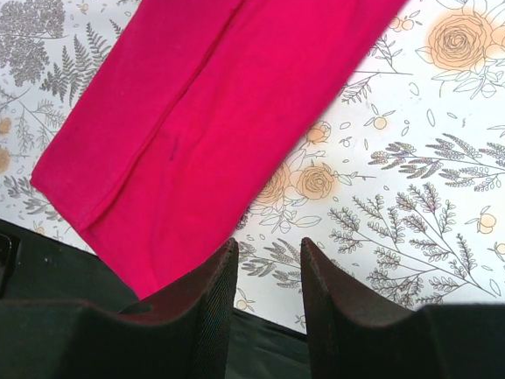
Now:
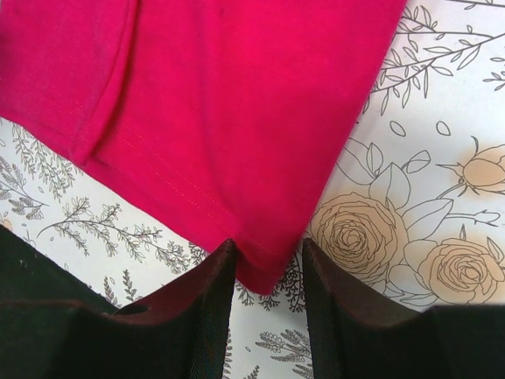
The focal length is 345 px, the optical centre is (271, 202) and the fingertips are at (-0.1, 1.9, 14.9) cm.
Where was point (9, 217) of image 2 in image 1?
[43, 224]
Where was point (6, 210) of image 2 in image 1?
[41, 220]
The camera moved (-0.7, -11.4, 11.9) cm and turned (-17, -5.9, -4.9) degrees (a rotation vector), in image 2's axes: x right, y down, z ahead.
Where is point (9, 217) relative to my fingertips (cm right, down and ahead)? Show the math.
In image 1: (43, 224)
Lens distortion: small
With the camera's turn undone = (43, 224) rotated by (17, 5.9, 4.9) degrees = (88, 104)
Shift in y = 104 - 217 = -113 px
Pixels from centre = 104 - 202 = -98 px
Depth = (focal length × move down - pixels from centre × move ahead) / shift = (345 × (-11.4) - (-98) × 11.9) / (-113) = (-3933 - (-1166.2)) / (-113) = -2766.8 / (-113) = 24.5 cm
Right of the camera ≈ -18.9 cm
Down from the camera ≈ 1.1 cm
From the fingertips = (right, down, depth) - fingertips = (-18.9, 1.1, 24.5) - (-0.1, 1.9, 14.9) = (-18.8, -0.8, 9.6) cm
Is that point where the fingertips would close? no
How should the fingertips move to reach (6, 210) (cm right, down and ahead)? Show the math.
In image 1: (41, 220)
Lens distortion: small
With the camera's turn undone = (41, 220) rotated by (17, 5.9, 4.9) degrees = (86, 100)
Shift in y = 100 - 210 = -110 px
Pixels from centre = 100 - 202 = -102 px
Depth = (focal length × move down - pixels from centre × move ahead) / shift = (345 × (-11.4) - (-102) × 11.9) / (-110) = (-3933 - (-1213.8)) / (-110) = -2719.2 / (-110) = 24.7 cm
Right of the camera ≈ -19.3 cm
Down from the camera ≈ 0.6 cm
From the fingertips = (right, down, depth) - fingertips = (-19.3, 0.6, 24.7) - (-0.1, 1.9, 14.9) = (-19.2, -1.3, 9.8) cm
Is that point where the fingertips would close? no
